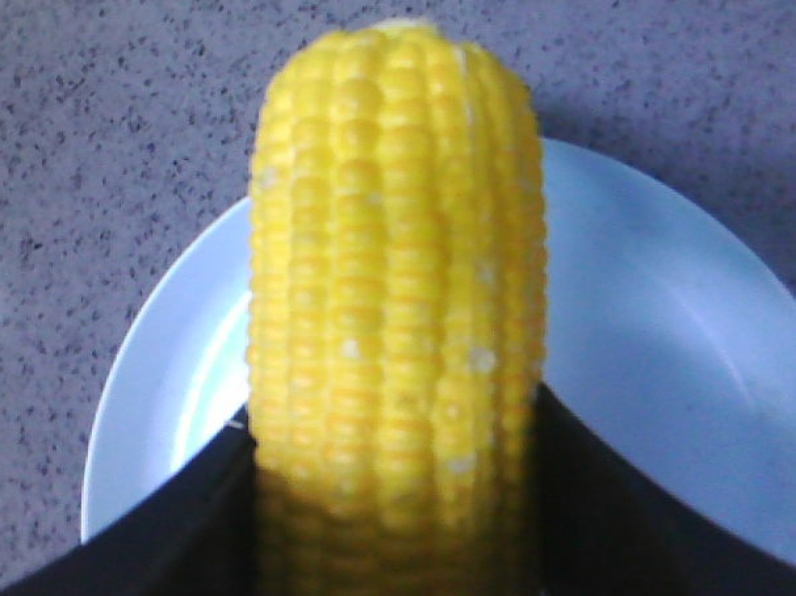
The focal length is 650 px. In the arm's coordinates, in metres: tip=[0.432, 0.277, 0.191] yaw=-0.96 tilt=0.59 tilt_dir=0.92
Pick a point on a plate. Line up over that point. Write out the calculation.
Plate: at (678, 343)
Where the gripper would land: (403, 445)
Gap right in the image ~ 0.058 m
Gap up in the image ~ 0.020 m
Image right, in the arm's axes = (cos(yaw), sin(yaw)) = (cos(-0.96), sin(-0.96)) = (0.574, -0.819)
Image up, in the arm's axes = (-sin(yaw), cos(yaw)) = (0.819, 0.574)
Move = gap right * image right + gap up * image up = 0.058 * (0.574, -0.819) + 0.020 * (0.819, 0.574) = (0.050, -0.036) m
New position = tip + move = (0.432, 0.277) + (0.050, -0.036) = (0.482, 0.241) m
Length of the move = sqrt(0.050**2 + (-0.036)**2) = 0.062 m
Lined up to begin with (within 0.02 m)? 0.062 >= 0.02, so no
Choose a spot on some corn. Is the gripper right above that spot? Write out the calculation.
Corn: at (396, 349)
Where the gripper would land: (403, 445)
Gap right in the image ~ 0.005 m
Gap up in the image ~ 0.015 m
Image right, in the arm's axes = (cos(yaw), sin(yaw)) = (cos(-0.96), sin(-0.96)) = (0.574, -0.819)
Image up, in the arm's axes = (-sin(yaw), cos(yaw)) = (0.819, 0.574)
Move = gap right * image right + gap up * image up = 0.005 * (0.574, -0.819) + 0.015 * (0.819, 0.574) = (0.015, 0.005) m
New position = tip + move = (0.432, 0.277) + (0.015, 0.005) = (0.447, 0.282) m
Length of the move = sqrt(0.015**2 + 0.005**2) = 0.016 m
Lined up (within 0.02 m)? 0.016 < 0.02, so yes
